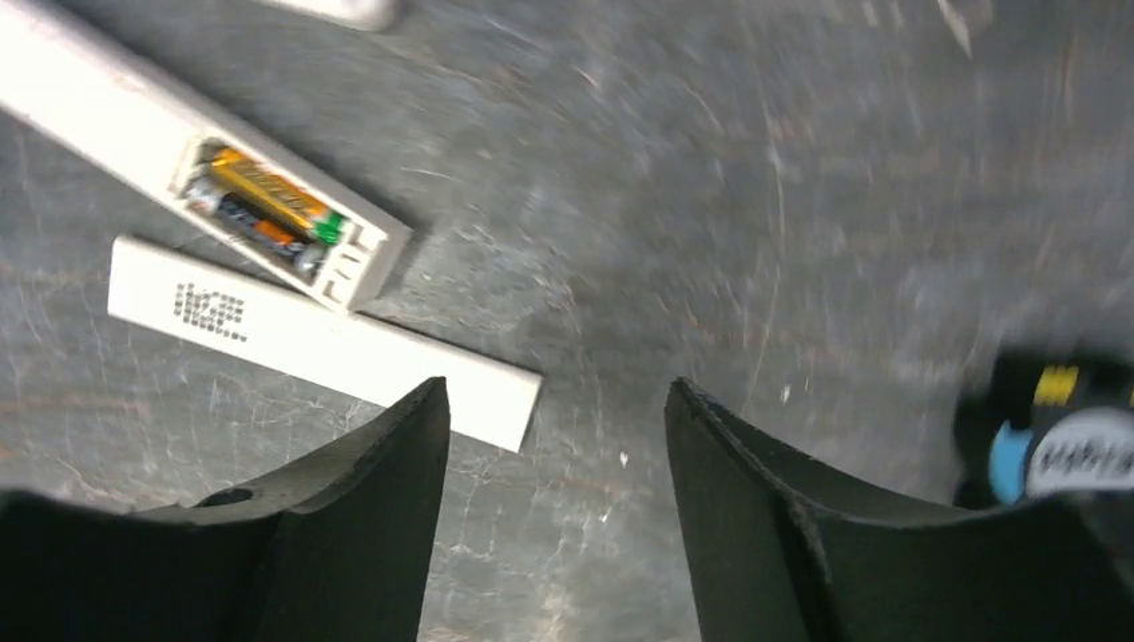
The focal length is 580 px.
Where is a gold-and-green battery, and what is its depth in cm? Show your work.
Location: (265, 187)
Opposite edges: (212, 156), (338, 234)
Size in the image = √((338 − 212)² + (234 − 156)²) = 148 px
Actual size ≈ 4.3 cm
Distance = focal length × actual size ÷ size in the image = 580 × 4.3 ÷ 148 = 16.9 cm
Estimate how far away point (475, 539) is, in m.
0.211
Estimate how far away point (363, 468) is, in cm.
8.7
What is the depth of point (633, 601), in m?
0.210
